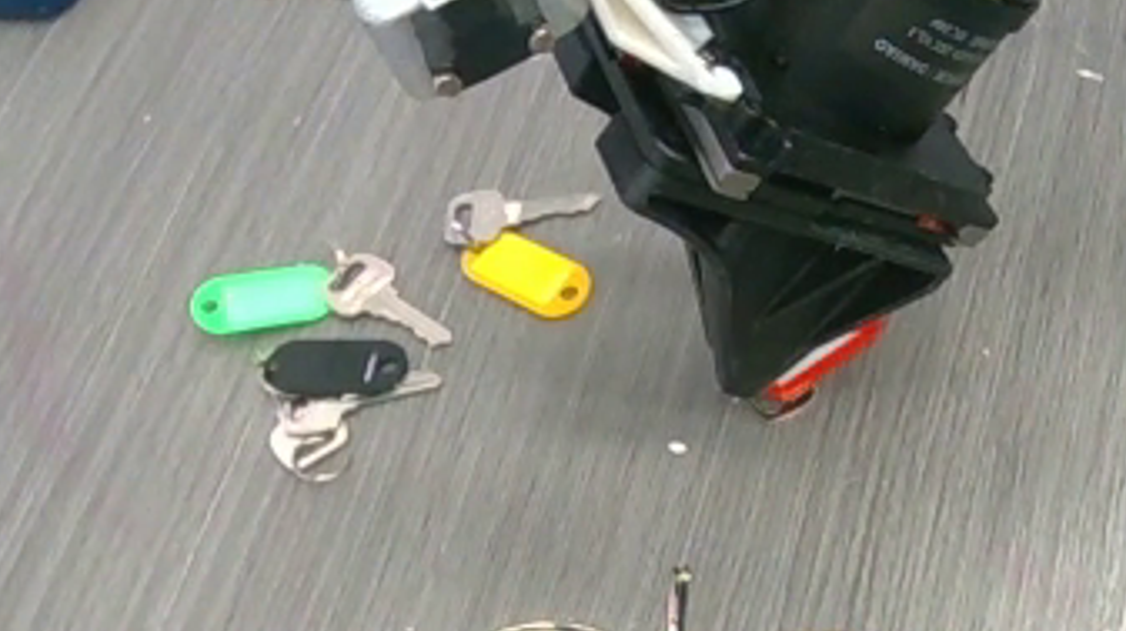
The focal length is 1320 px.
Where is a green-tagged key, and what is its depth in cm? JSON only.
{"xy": [268, 298], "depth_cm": 43.5}
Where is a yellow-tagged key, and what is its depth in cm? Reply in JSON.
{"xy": [512, 265], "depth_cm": 42.9}
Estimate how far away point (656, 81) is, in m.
0.28
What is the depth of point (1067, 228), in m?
0.40
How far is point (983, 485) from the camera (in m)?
0.37
